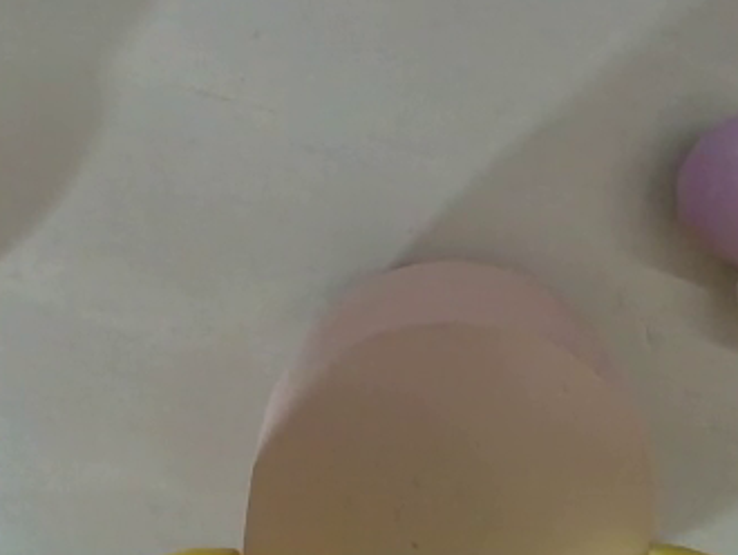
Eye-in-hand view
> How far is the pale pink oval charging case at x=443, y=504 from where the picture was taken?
0.079 meters
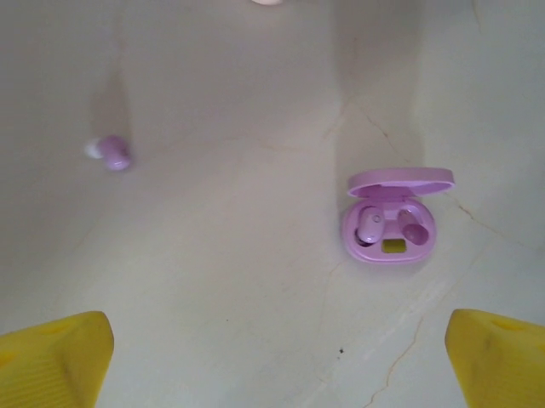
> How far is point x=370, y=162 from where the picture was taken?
0.227 meters
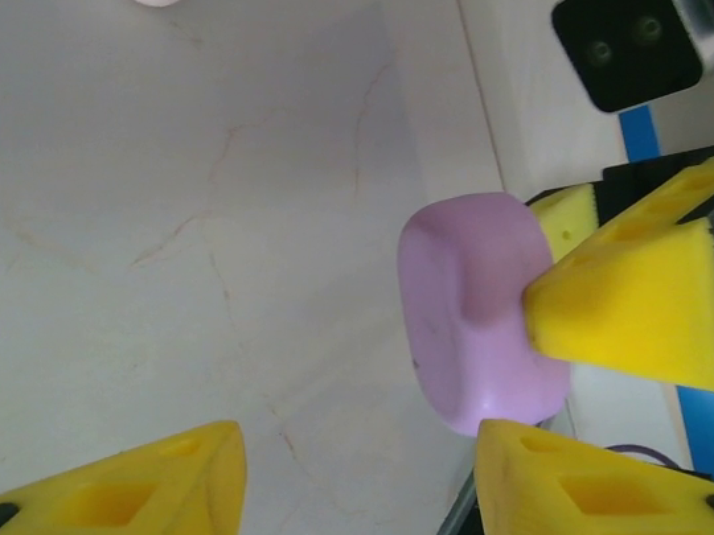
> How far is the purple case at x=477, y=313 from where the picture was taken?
0.112 meters
